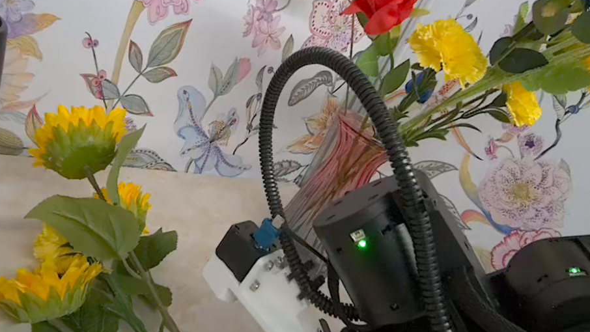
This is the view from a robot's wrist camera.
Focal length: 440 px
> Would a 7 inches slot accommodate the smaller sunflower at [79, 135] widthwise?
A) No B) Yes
B)
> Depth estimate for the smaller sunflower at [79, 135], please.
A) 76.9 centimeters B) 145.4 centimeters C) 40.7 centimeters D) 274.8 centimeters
C)
